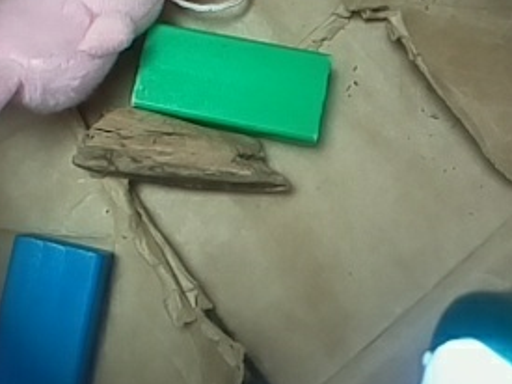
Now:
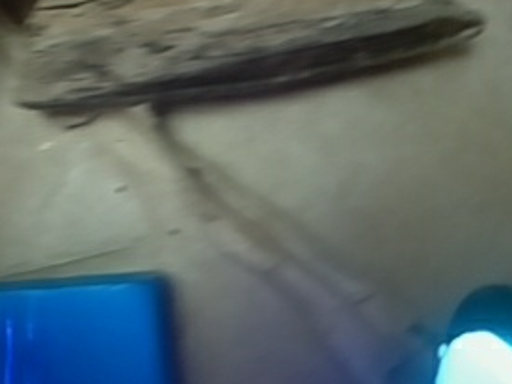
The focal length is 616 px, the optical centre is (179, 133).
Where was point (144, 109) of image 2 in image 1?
[126, 181]
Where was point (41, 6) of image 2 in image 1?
[94, 127]
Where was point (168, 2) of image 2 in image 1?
[145, 142]
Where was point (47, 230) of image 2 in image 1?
[69, 219]
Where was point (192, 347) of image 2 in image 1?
[116, 289]
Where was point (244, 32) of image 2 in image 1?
[173, 164]
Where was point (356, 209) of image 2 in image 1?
[208, 252]
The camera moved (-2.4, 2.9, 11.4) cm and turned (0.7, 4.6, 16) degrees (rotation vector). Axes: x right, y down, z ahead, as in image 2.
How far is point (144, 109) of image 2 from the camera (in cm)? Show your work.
In image 1: (126, 181)
Lens distortion: small
With the camera's turn undone = (126, 181) rotated by (-0.7, -4.6, -16) degrees = (93, 209)
Shift in y = 209 - 109 = 100 px
Pixels from centre = 209 - 133 = 76 px
Depth = (focal length × move down - pixels from centre × move ahead) / shift = (616 × 2.9 - 76 × 11.4) / 100 = (1786.4 - 866.4) / 100 = 920 / 100 = 9.2 cm
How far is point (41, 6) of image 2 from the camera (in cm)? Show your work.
In image 1: (94, 127)
Lens distortion: small
With the camera's turn undone = (94, 127) rotated by (-0.7, -4.6, -16) degrees = (46, 165)
Shift in y = 165 - 6 = 159 px
Pixels from centre = 165 - 133 = 32 px
Depth = (focal length × move down - pixels from centre × move ahead) / shift = (616 × 2.9 - 32 × 11.4) / 159 = (1786.4 - 364.8) / 159 = 1421.6 / 159 = 8.9 cm
